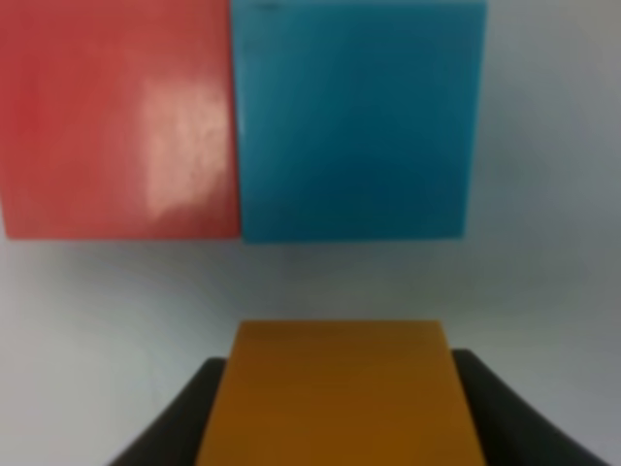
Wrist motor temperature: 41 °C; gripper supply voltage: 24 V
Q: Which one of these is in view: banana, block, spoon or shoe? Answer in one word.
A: Block
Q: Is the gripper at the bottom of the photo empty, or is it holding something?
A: Holding something
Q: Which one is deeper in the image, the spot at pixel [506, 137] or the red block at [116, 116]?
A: The spot at pixel [506, 137].
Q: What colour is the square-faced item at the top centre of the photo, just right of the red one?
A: Blue
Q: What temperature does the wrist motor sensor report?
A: The wrist motor temperature is 41 °C.
